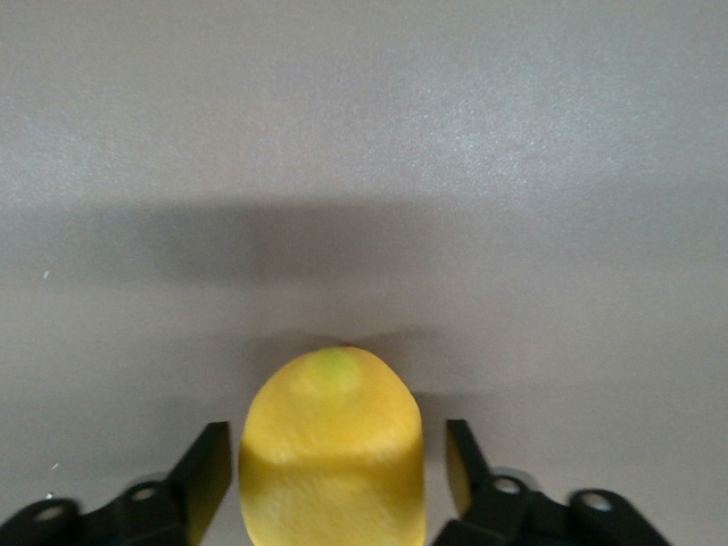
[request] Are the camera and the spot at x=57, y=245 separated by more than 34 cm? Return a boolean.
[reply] False
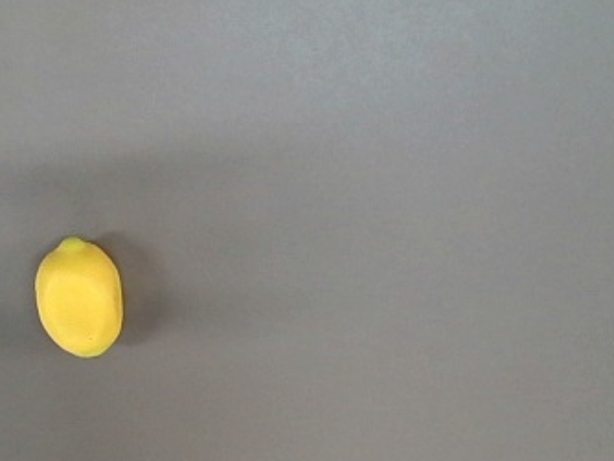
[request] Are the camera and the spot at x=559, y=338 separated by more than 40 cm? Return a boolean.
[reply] True
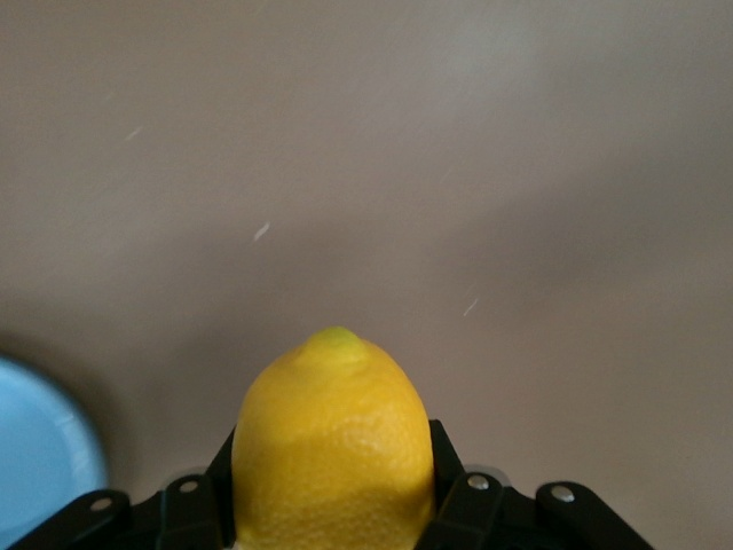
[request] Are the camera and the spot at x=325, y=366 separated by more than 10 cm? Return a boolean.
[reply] True
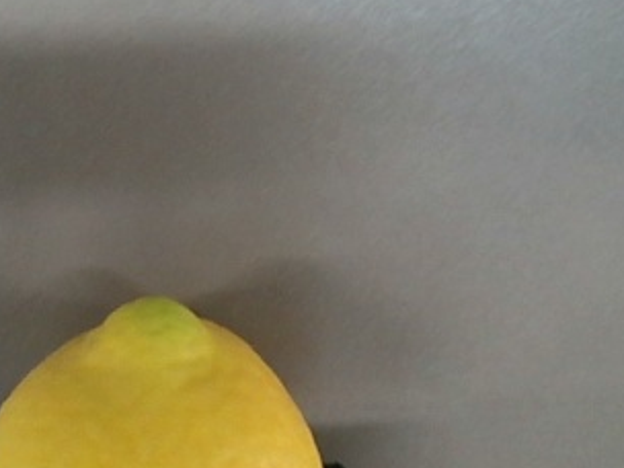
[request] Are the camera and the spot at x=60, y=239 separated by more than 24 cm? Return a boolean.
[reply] False
